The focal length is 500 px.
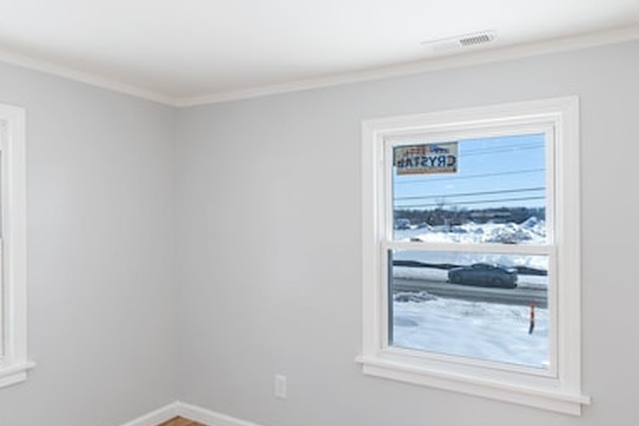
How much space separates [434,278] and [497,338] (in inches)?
18.1

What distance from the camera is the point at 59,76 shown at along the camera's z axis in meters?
2.86

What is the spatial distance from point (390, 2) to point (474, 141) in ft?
3.43

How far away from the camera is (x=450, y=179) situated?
2886 mm

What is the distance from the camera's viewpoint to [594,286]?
2.43 m

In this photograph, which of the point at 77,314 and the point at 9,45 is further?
the point at 77,314

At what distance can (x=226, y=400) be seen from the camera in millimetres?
3489

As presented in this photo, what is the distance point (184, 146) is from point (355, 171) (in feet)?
4.61

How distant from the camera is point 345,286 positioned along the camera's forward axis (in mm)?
3054

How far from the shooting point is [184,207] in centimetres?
366

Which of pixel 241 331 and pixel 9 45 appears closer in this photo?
pixel 9 45

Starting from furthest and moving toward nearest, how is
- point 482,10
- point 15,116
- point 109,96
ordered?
1. point 109,96
2. point 15,116
3. point 482,10

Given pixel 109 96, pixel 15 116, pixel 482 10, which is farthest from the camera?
pixel 109 96

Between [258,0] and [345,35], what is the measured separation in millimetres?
555

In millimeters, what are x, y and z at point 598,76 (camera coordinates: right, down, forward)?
(1294, -639, 2434)

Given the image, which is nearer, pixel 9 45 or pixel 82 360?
pixel 9 45

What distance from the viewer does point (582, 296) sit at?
96.3 inches

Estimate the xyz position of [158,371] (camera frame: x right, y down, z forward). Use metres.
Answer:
(-1.19, 1.17, 3.53)

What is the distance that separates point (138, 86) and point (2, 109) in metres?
0.92

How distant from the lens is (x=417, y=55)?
272 centimetres

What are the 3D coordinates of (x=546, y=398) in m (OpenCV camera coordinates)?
(1.10, 0.91, 2.48)

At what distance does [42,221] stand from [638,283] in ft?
10.2

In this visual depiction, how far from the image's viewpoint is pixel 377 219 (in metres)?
2.99
